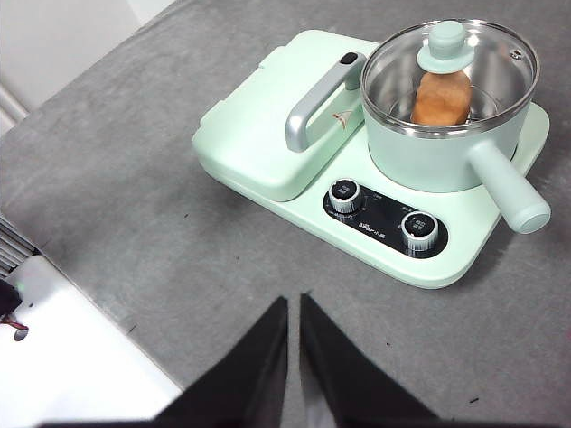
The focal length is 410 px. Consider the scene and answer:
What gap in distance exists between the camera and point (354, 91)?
0.474 metres

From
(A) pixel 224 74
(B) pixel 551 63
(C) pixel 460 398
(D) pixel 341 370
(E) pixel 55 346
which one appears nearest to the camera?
(D) pixel 341 370

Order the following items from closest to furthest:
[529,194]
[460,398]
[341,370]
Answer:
[341,370] → [529,194] → [460,398]

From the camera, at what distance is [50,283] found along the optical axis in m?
0.544

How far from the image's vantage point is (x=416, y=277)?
1.213ft

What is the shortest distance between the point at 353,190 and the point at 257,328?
328 mm

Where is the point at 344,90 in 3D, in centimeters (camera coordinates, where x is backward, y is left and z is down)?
(-47.0, -6.8, -14.3)

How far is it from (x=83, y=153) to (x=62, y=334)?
0.321 m

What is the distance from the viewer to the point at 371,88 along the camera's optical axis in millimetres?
414

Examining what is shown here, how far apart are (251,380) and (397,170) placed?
1.192 feet

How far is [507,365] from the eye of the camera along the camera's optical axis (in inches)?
14.12

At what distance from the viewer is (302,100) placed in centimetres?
43.6

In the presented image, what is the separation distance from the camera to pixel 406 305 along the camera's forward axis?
16.17 inches

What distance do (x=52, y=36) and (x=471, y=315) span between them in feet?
4.852

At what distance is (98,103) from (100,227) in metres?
0.304

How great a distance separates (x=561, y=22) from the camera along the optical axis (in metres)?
0.584

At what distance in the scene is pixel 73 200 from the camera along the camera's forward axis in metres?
0.629

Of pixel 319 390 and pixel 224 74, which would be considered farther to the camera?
pixel 224 74

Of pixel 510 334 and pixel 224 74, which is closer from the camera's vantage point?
pixel 510 334

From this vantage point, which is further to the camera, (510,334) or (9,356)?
(9,356)

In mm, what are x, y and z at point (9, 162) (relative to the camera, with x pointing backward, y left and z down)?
(-730, 488, -92)

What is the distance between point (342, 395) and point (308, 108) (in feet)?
1.259

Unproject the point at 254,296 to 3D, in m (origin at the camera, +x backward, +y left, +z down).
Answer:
(-0.460, 0.035, 0.093)
